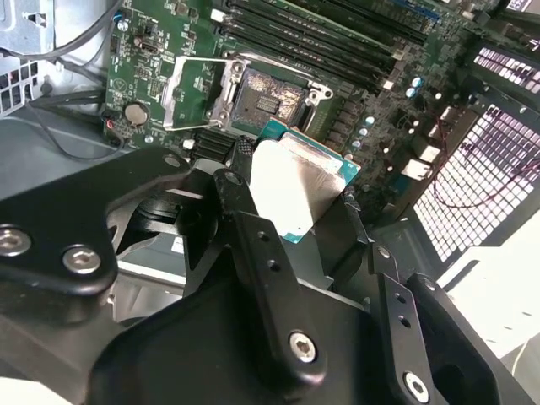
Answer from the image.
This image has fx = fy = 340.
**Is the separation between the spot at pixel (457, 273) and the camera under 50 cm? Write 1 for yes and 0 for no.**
1

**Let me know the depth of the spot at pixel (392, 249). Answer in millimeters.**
That's 303 mm.

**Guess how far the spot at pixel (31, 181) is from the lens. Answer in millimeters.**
Somewhere near 261 mm.

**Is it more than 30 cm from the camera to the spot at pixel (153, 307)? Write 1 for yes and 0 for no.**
1

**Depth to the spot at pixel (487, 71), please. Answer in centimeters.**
About 25.2 cm from the camera.

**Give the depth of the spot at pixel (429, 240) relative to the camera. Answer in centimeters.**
About 29.0 cm from the camera.

